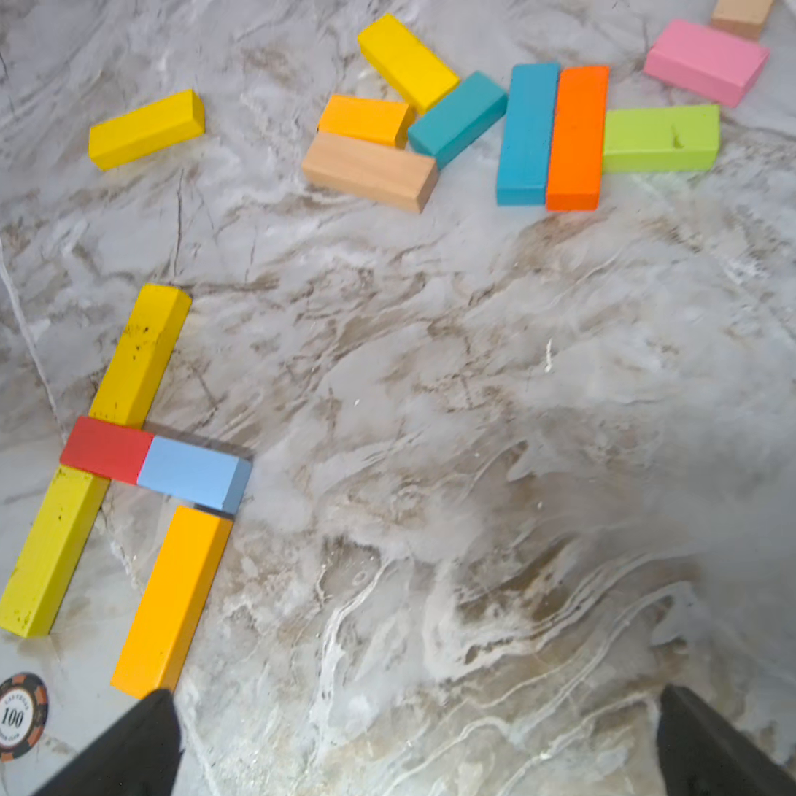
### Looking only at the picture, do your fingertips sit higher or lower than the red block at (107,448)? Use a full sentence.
In the picture, the fingertips appear lower than the red block at (107,448).

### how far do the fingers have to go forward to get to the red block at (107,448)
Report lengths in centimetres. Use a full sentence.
Looking down the gripper's axis, the fingertips are behind the red block at (107,448) by 19.5 centimetres.

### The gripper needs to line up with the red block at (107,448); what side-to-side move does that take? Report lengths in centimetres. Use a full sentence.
The TCP must translate sideways to align with the red block at (107,448), by 18.9 centimetres left.

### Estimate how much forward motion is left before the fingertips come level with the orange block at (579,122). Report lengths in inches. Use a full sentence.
The forward distance from the fingertips along the gripper's axis to the orange block at (579,122) is 10.8 inches.

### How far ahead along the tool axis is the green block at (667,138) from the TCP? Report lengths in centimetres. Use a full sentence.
The approach depth from the fingertips to the green block at (667,138) is about 25.3 centimetres.

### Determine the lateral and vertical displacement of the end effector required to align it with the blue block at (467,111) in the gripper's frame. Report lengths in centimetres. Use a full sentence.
The in-plane displacement from the gripper axis to the blue block at (467,111) amounts to 2.6 centimetres right and 12.0 centimetres up.

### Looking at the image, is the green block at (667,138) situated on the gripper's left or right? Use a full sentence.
In the photo, the green block at (667,138) is found to the right of the gripper.

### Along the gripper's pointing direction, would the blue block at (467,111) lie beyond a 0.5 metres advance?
nope

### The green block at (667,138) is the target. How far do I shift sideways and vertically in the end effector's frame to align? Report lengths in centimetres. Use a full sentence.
To center the green block at (667,138) on the tool axis, the gripper moves 13.5 centimetres right and 10.4 centimetres up.

